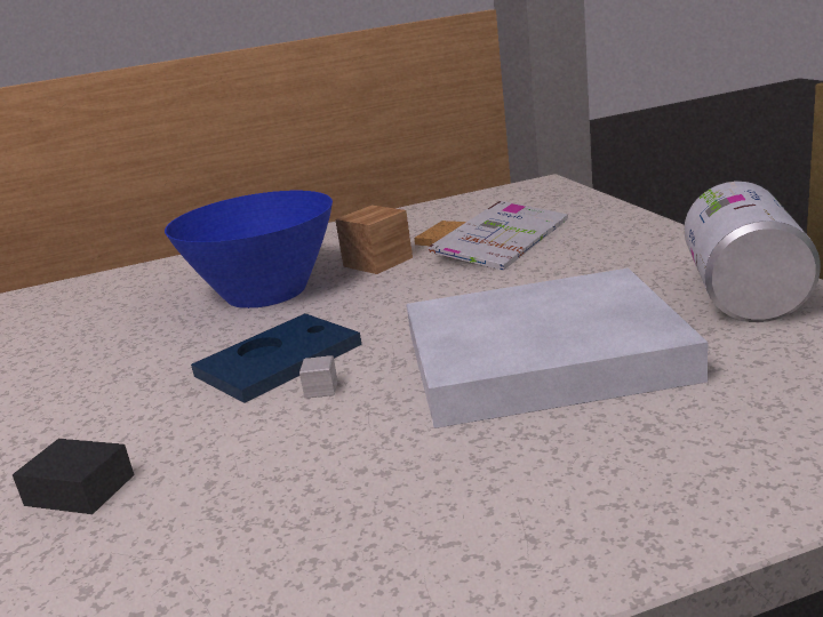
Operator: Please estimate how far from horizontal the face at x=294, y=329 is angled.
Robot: 0 degrees
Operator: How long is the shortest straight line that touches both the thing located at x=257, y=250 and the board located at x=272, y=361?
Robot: 52 millimeters
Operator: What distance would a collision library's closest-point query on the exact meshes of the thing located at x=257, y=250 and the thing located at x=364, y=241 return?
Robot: 17 millimeters
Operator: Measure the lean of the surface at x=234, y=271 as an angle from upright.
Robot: 27 degrees
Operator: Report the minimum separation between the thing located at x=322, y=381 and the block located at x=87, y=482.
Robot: 119 millimeters
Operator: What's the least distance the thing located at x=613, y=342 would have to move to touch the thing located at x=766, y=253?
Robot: 34 millimeters
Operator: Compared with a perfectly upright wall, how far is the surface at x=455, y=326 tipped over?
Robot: 90 degrees
